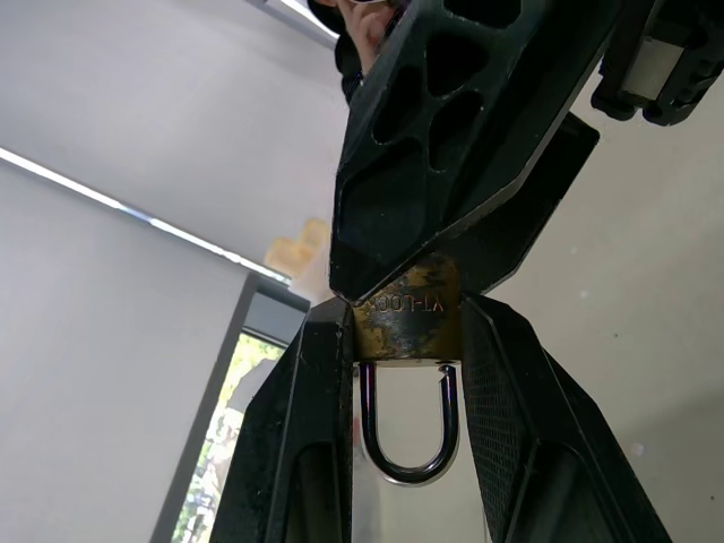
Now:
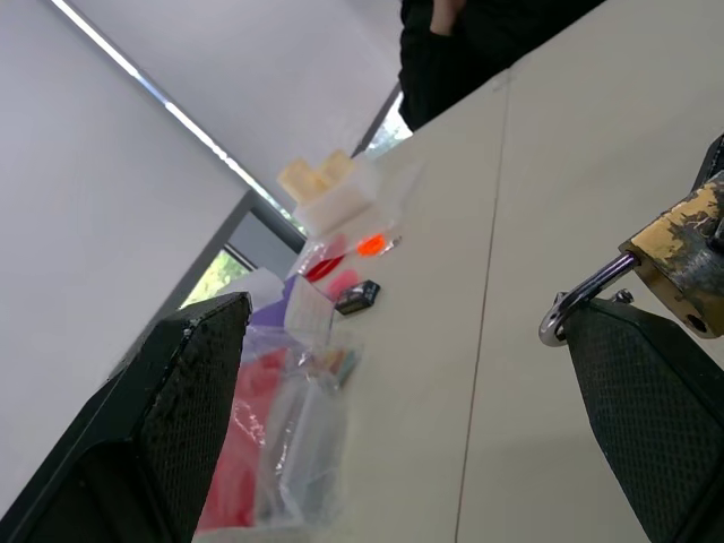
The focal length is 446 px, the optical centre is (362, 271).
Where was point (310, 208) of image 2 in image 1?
[303, 278]
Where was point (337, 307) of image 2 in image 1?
hidden
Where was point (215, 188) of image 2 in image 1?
[218, 282]
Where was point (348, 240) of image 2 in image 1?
hidden
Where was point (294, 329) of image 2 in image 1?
hidden
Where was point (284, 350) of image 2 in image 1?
hidden
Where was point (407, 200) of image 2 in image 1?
hidden
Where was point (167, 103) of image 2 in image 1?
[153, 220]
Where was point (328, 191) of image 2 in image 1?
[313, 258]
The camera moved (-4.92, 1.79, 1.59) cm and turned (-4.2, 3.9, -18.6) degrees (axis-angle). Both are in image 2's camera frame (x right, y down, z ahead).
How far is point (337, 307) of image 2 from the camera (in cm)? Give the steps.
Match in image 1: hidden, so can't triangulate
Depth ≈ 44.4 cm
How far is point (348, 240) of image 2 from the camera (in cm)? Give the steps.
Match in image 1: hidden, so can't triangulate
Depth ≈ 59.5 cm
